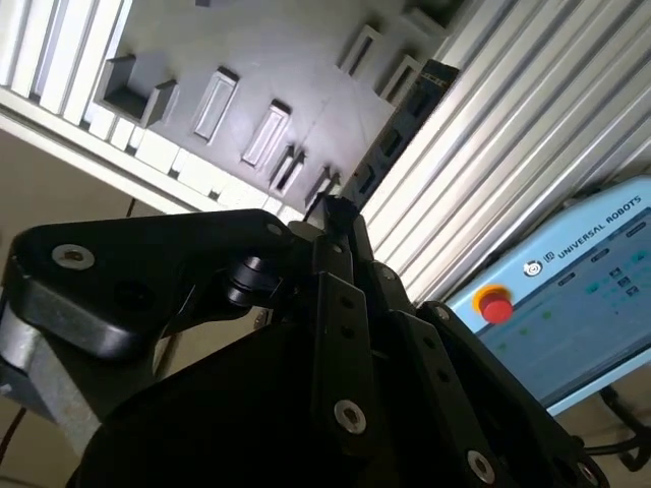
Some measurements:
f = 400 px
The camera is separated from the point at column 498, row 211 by 0.380 metres.
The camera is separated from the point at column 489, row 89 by 0.326 metres.
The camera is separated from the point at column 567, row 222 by 0.351 metres.
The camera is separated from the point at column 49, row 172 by 0.354 metres.
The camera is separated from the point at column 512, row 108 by 0.333 metres.
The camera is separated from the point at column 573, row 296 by 0.396 metres.
